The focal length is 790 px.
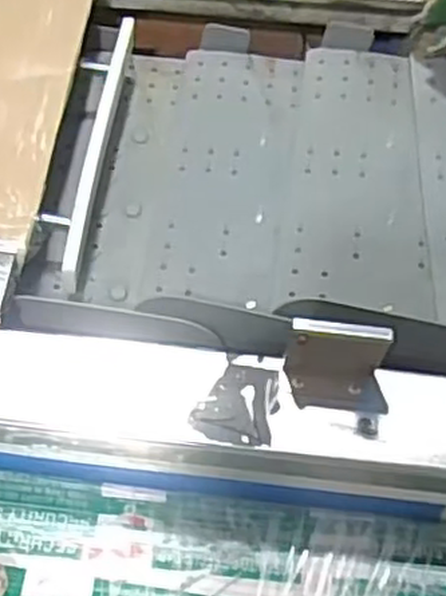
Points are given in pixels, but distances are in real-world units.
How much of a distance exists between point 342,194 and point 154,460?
0.313 metres

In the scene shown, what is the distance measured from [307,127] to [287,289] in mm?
202

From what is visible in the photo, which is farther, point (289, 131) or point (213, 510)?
point (289, 131)

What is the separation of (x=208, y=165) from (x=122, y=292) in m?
0.170

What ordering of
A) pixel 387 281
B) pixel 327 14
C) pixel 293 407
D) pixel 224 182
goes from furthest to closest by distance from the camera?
pixel 327 14
pixel 224 182
pixel 387 281
pixel 293 407

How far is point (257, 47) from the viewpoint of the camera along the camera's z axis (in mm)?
922

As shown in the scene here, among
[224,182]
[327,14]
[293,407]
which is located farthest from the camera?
[327,14]

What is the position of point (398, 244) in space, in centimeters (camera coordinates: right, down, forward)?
(15.2, -4.6, 71.7)

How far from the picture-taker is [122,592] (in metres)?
0.558

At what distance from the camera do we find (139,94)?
0.832 metres

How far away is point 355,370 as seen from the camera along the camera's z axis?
1.902ft

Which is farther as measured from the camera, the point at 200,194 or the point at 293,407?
the point at 200,194

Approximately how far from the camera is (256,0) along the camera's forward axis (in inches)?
34.87

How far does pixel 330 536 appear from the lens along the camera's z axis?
593mm

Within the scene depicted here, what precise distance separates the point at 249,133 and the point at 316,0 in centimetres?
18.6

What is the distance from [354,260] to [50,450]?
0.310 meters

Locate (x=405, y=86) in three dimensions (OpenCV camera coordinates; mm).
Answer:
(180, -211, 827)

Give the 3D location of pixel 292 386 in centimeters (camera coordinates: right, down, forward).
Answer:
(4.9, 6.3, 57.2)

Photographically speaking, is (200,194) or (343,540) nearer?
(343,540)

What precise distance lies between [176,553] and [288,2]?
600 mm

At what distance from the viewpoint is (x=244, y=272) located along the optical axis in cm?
69.8

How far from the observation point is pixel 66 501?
0.591 m

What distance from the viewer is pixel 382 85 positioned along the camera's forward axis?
2.718 feet
